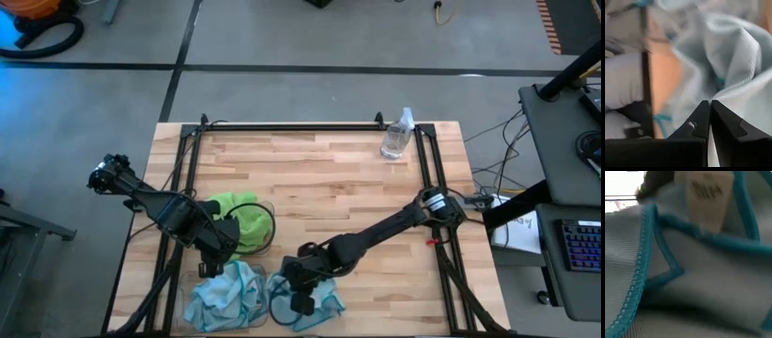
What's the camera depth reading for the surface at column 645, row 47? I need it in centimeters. 27.1
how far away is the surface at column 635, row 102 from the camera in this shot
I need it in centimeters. 60.7
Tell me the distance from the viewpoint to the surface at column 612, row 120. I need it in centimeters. 60.7
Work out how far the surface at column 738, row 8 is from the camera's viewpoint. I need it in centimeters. 20.1
